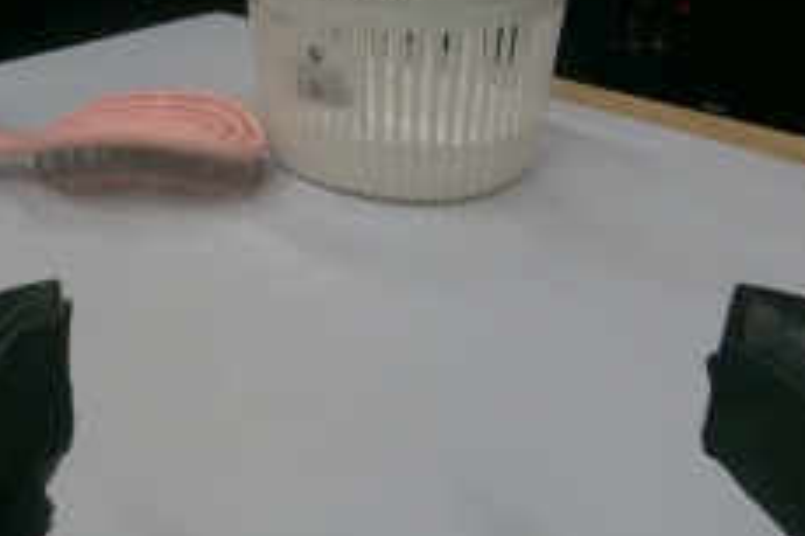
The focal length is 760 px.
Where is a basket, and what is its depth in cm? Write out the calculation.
Location: (411, 71)
Endpoints: (253, 31), (558, 31)
Span in the image = 558 - 253 = 305 px
True span ≈ 14.0 cm
Distance from the camera = focal length * true span / span in the image = 760 * 14.0 / 305 = 34.9 cm
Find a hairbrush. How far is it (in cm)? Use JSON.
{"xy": [131, 141], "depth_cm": 37.2}
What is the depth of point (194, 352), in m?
0.273
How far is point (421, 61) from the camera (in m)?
0.322
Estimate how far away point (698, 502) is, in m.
0.207
